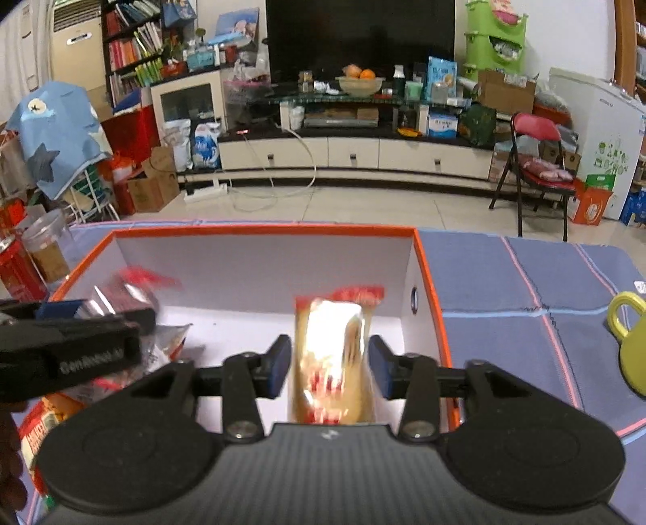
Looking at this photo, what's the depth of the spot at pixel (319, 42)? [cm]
roughly 125.2 cm
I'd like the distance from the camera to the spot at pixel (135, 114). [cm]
roughly 127.4 cm
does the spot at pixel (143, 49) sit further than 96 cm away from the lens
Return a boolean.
true
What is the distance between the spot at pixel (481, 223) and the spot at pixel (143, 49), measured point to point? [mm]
roughly 2269 mm
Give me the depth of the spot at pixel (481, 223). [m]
roughly 1.196 m
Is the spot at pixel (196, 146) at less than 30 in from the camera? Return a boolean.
false
